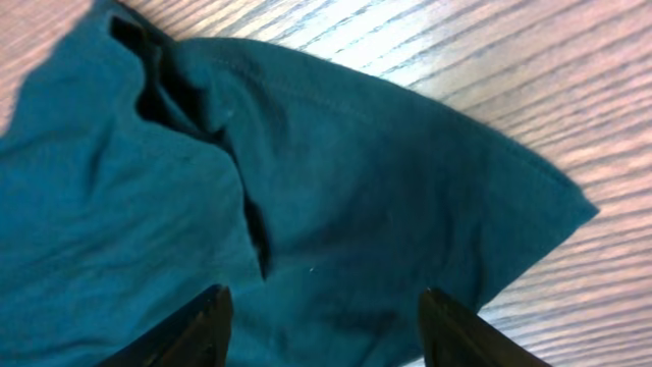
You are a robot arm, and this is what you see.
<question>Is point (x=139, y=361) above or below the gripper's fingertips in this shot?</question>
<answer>Below</answer>
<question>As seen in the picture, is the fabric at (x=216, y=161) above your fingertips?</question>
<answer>Yes</answer>
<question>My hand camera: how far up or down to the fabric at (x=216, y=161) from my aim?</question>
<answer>Up: 0.3 inches</answer>
